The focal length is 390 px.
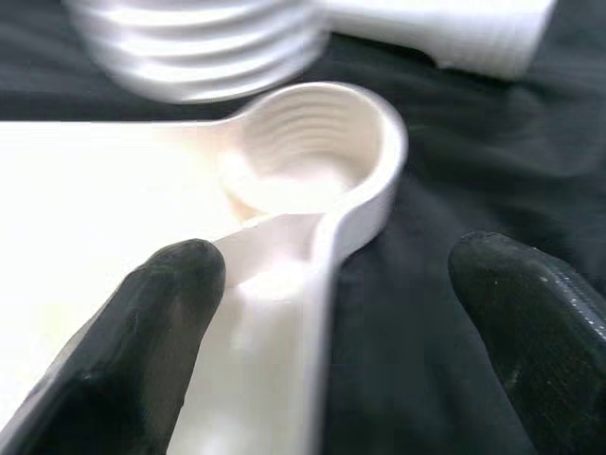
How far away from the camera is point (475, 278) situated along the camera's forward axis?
3.47 inches

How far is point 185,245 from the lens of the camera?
0.292 feet

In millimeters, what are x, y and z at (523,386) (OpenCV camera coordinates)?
(41, 29, 71)

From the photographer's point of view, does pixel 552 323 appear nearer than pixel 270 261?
Yes

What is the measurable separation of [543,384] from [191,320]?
65 millimetres

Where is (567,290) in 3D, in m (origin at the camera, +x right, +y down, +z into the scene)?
(0.045, 0.011, 0.066)

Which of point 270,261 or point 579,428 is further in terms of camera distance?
point 270,261

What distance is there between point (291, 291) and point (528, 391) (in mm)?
71

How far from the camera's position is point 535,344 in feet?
0.223

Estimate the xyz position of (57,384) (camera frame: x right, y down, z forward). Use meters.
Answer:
(-0.034, 0.022, 0.054)

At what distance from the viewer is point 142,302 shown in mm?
65

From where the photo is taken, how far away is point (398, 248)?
0.463 feet

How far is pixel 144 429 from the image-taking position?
61 millimetres

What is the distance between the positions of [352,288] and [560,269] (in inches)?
2.86

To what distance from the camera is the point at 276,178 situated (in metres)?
0.158

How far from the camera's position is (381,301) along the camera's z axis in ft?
0.426

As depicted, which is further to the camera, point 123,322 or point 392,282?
point 392,282

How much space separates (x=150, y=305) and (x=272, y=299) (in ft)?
0.202

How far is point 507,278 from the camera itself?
7.7cm

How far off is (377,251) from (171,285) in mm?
87

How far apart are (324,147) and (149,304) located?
0.358ft
